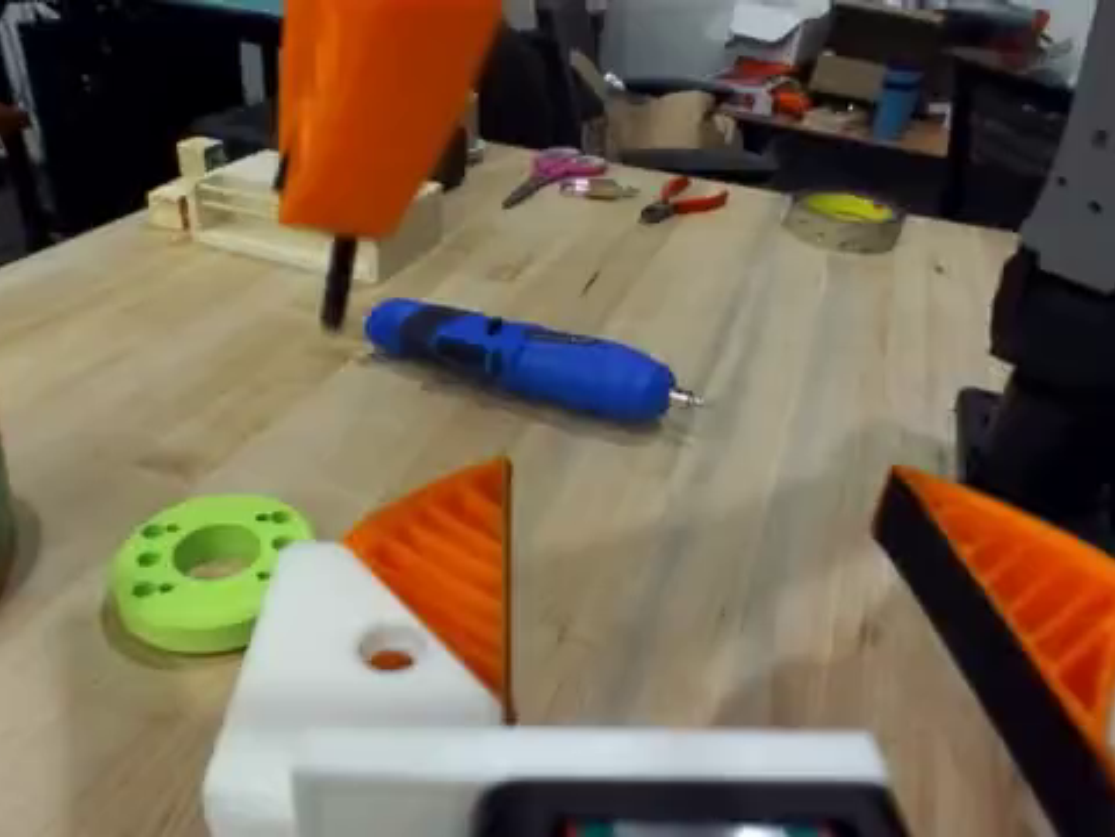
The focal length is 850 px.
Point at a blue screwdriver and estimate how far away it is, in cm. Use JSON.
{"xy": [581, 373], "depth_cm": 50.2}
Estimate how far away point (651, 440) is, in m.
0.509
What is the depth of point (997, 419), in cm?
44.2
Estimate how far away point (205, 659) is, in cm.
35.2
